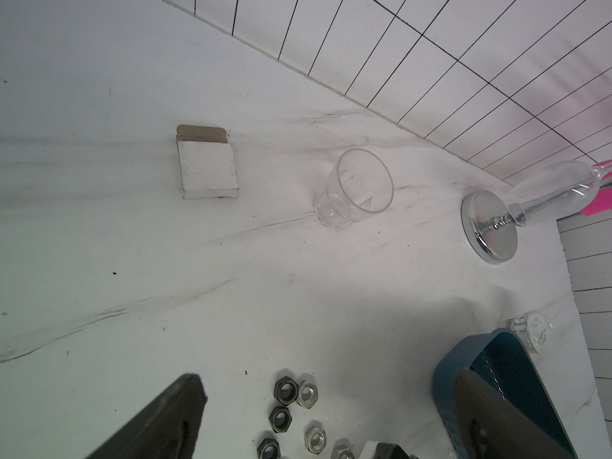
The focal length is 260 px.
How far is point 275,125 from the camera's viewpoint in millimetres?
402

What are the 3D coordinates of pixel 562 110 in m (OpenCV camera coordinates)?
(0.475, -0.206, 0.469)

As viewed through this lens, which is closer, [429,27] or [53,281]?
[53,281]

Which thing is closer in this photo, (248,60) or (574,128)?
(248,60)

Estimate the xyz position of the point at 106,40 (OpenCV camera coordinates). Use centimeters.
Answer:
(-24.1, -21.4, 33.5)

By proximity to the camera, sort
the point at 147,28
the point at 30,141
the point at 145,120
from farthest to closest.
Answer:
1. the point at 147,28
2. the point at 145,120
3. the point at 30,141

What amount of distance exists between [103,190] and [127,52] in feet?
0.583

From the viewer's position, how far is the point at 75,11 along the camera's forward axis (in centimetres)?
33.0

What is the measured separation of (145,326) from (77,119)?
219 millimetres

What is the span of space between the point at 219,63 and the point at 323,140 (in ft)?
0.602

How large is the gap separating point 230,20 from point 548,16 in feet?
1.506

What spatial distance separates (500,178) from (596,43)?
0.302 metres

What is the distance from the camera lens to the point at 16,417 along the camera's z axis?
0.216 metres

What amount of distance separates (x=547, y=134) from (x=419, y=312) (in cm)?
44.6

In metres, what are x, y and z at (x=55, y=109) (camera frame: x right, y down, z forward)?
(-0.261, -0.117, 0.291)

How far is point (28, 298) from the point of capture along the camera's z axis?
23.9 centimetres

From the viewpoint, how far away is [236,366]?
0.938ft

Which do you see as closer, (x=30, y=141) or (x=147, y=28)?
(x=30, y=141)

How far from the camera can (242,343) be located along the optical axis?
29.5 centimetres

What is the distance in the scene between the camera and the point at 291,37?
0.426 m

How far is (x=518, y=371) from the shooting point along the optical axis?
0.393 metres

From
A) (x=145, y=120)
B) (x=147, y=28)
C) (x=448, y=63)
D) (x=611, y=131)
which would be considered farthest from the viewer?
(x=611, y=131)

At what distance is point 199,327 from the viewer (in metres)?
0.283
